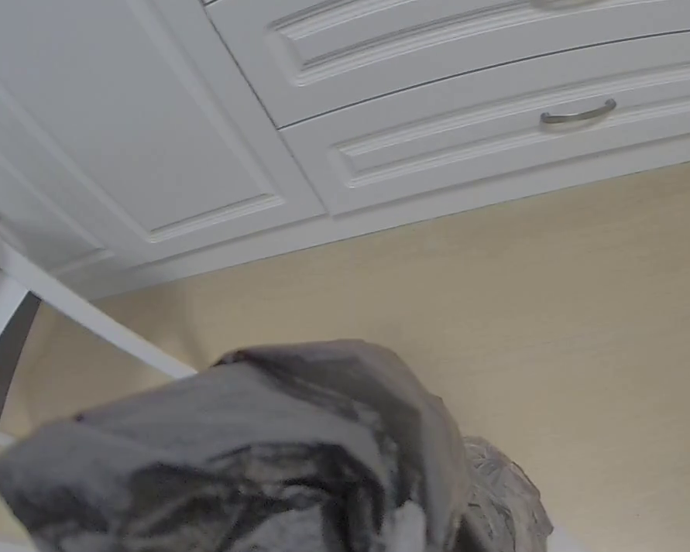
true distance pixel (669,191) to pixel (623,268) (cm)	18.1
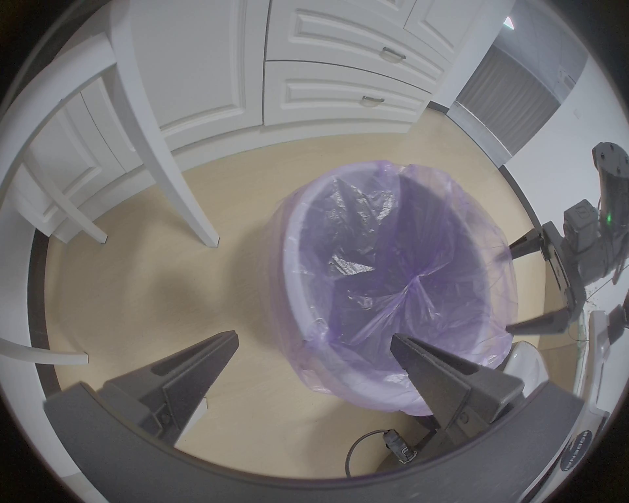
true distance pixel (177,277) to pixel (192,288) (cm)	4.4
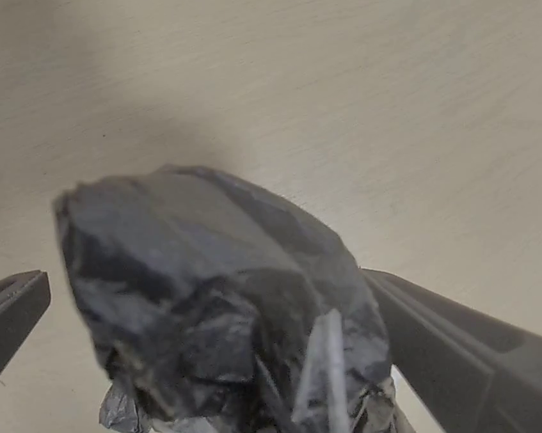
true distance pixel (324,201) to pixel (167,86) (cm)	11.5
